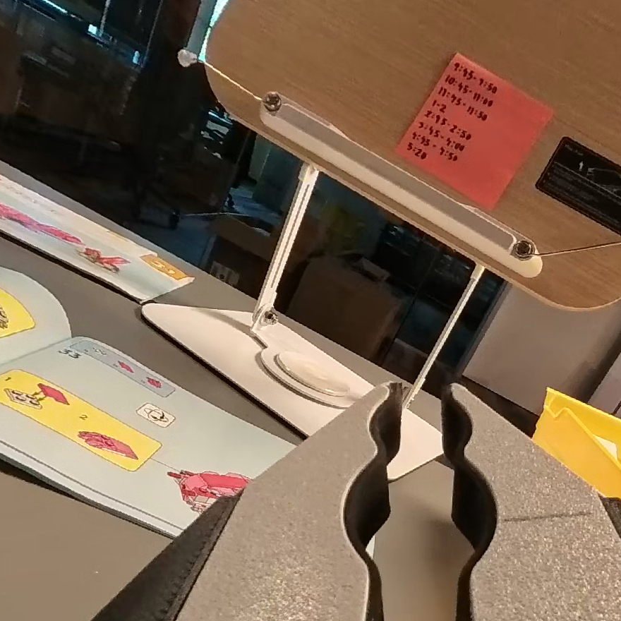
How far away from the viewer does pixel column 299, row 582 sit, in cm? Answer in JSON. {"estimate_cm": 7.5}
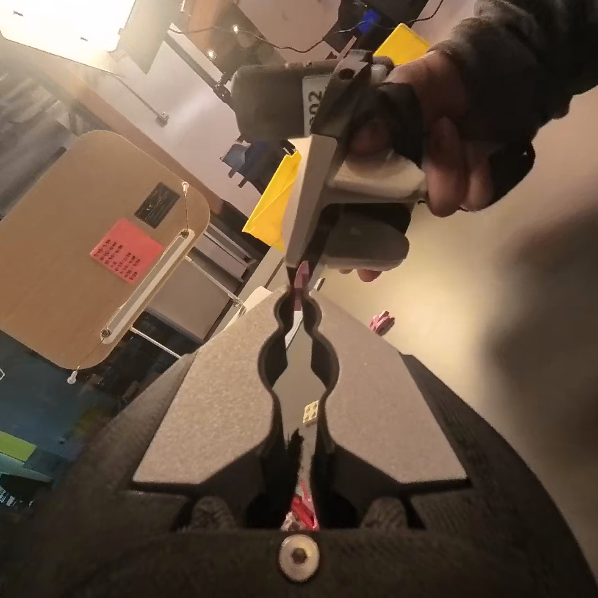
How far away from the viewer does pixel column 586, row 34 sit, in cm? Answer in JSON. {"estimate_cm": 18.5}
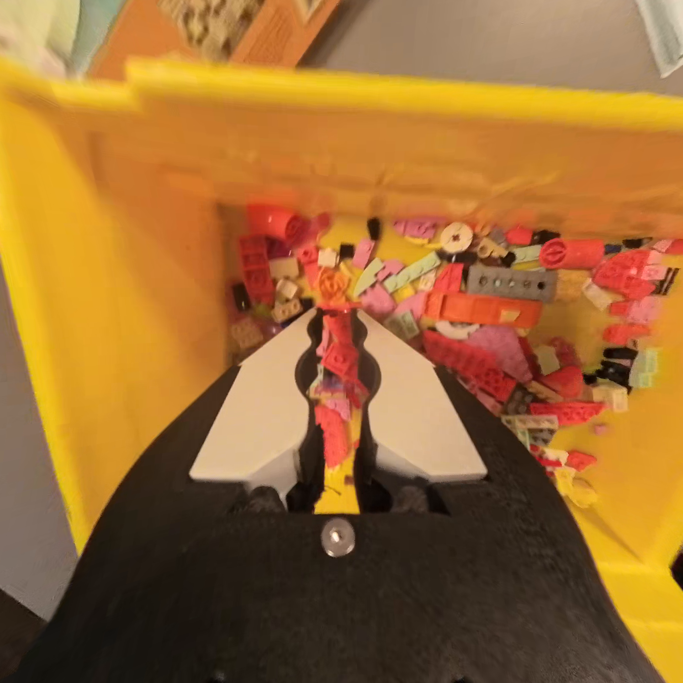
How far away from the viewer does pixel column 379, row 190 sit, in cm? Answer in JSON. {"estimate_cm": 11.3}
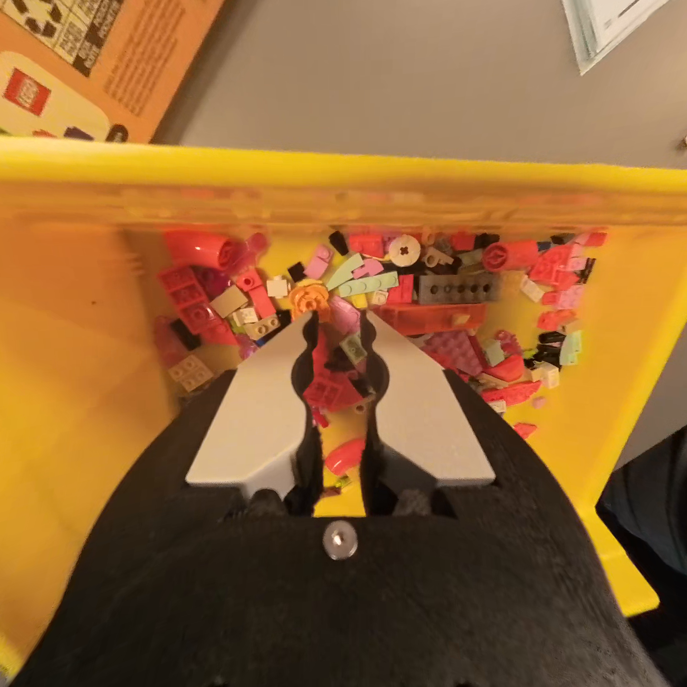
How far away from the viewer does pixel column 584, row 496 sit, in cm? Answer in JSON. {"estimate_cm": 20.6}
